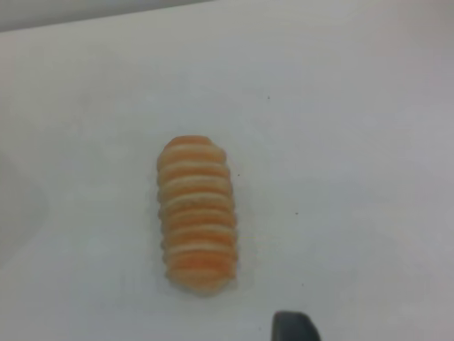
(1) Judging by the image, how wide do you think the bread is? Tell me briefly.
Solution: The bread is approximately 6.3 centimetres in width.
